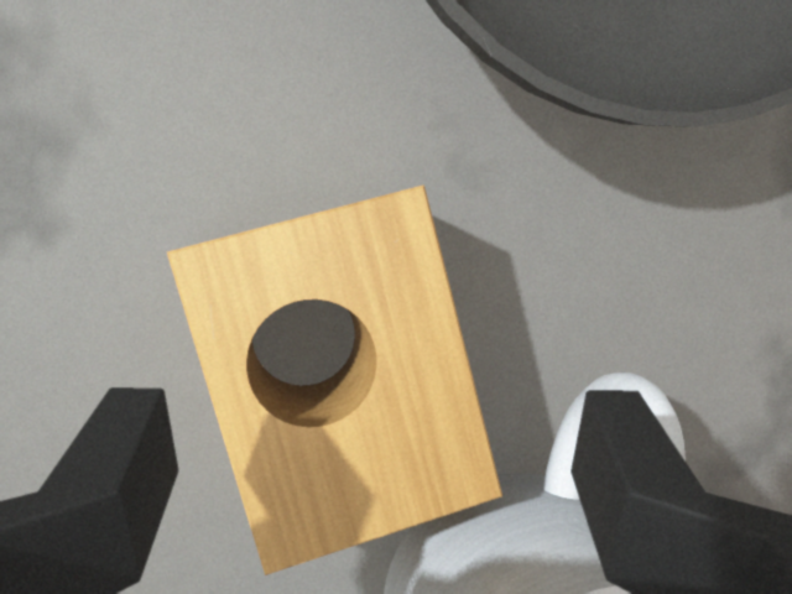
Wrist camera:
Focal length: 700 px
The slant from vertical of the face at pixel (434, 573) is 1°.
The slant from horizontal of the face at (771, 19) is 52°.
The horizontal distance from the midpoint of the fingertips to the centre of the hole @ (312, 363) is 1 centimetre.
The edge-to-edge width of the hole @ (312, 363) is 3 centimetres.
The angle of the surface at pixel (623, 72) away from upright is 48°.
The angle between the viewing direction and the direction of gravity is 11°.
